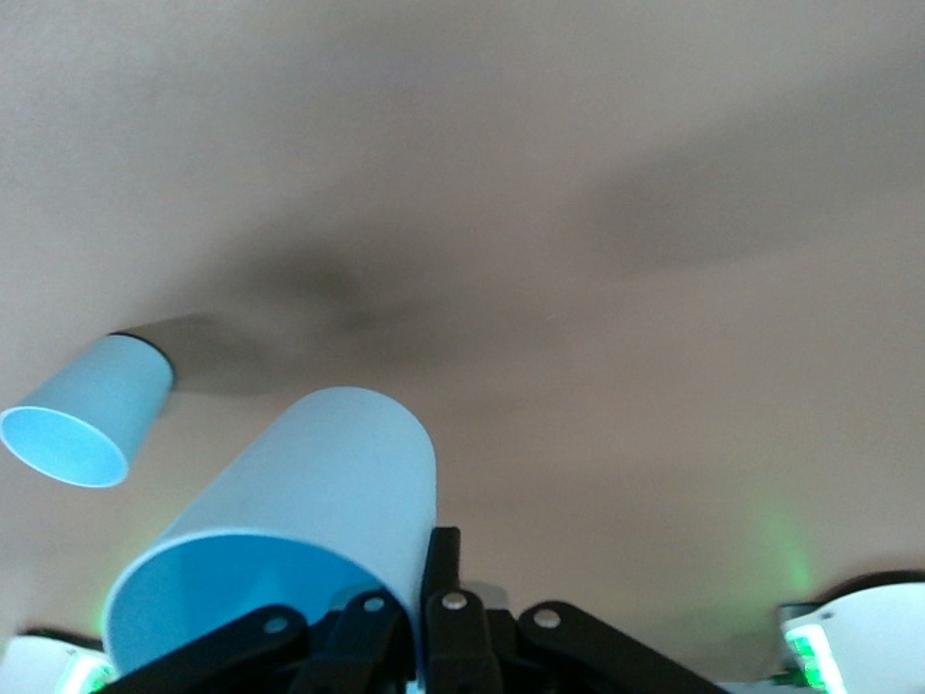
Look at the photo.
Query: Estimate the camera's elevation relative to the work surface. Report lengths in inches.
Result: About 11.0 inches.
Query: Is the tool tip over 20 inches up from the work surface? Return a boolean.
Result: False.
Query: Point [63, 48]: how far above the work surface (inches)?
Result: About 0.0 inches.
